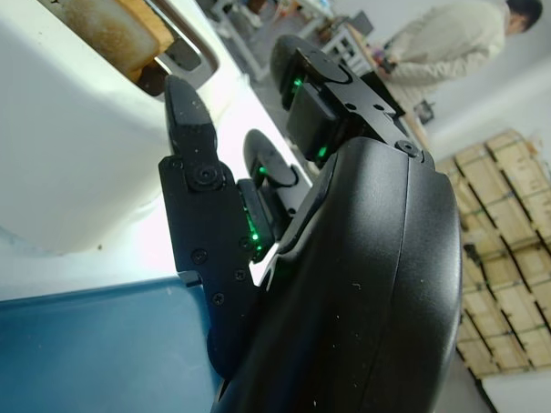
Camera distance of the spot at (289,178)?
=> 11.4 centimetres.
Camera distance of the spot at (247,11)?
=> 297.6 centimetres.
Camera distance of the spot at (196,358)?
=> 25.2 centimetres.
Camera distance of the spot at (481,391)?
=> 320.1 centimetres.
